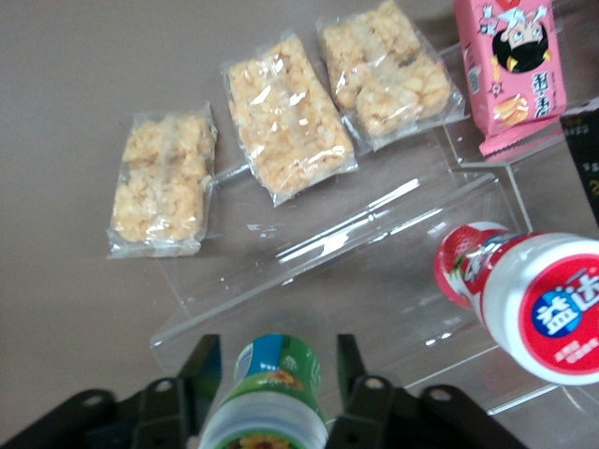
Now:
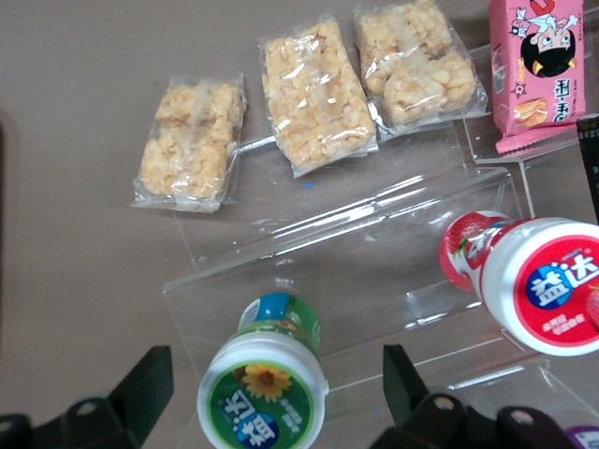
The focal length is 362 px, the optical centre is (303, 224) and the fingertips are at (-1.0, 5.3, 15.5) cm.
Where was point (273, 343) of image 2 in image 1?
[266, 407]
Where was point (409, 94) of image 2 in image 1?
[383, 106]
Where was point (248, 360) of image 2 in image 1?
[241, 431]
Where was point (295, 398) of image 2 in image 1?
out of view
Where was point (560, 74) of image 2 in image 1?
[536, 68]
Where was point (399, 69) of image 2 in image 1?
[369, 81]
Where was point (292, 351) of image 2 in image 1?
[287, 413]
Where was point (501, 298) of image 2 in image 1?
[506, 329]
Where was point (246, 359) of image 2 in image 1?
[239, 430]
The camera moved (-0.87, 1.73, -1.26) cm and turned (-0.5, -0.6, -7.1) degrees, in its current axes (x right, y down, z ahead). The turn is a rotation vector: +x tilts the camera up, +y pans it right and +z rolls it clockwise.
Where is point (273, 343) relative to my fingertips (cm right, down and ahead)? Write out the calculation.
Match in image 1: (266, 407)
Lens distortion: small
Corrected for the turn = (266, 407) rotated by (0.5, 0.6, 7.1) degrees = (248, 397)
Disparity in y = 397 − 343 = 54 px
Pixels from centre = 397 − 224 = 173 px
Depth = (focal length × move down − pixels from centre × move ahead) ÷ disparity = (362 × 1.73 − 173 × (-1.26)) ÷ 54 = (626.26 − (-217.98)) ÷ 54 = 844.24 ÷ 54 = 15.6 cm
Right of the camera = (x − centre x) × depth ÷ focal length = (273 − 303) × 15.6 ÷ 362 = -1.3 cm
Down from the camera = (y − centre y) × depth ÷ focal length = (343 − 224) × 15.6 ÷ 362 = 5.1 cm
From the fingertips = (right, down, depth) − fingertips = (-1.3, 5.1, 15.6) − (-1.0, 5.3, 15.5) = (-0.3, -0.2, 0.1) cm
If I closed now, would that point be between the fingertips? yes
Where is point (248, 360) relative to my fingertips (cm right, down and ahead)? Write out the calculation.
Match in image 1: (241, 431)
Lens distortion: small
Corrected for the turn = (241, 431) rotated by (0.5, 0.6, 7.1) degrees = (220, 417)
Disparity in y = 417 − 360 = 57 px
Pixels from centre = 417 − 224 = 193 px
Depth = (focal length × move down − pixels from centre × move ahead) ÷ disparity = (362 × 1.73 − 193 × (-1.26)) ÷ 57 = (626.26 − (-243.18)) ÷ 57 = 869.44 ÷ 57 = 15.3 cm
Right of the camera = (x − centre x) × depth ÷ focal length = (248 − 303) × 15.3 ÷ 362 = -2.3 cm
Down from the camera = (y − centre y) × depth ÷ focal length = (360 − 224) × 15.3 ÷ 362 = 5.7 cm
From the fingertips = (right, down, depth) − fingertips = (-2.3, 5.7, 15.3) − (-1.0, 5.3, 15.5) = (-1.3, 0.4, -0.2) cm
If I closed now, would that point be between the fingertips? yes
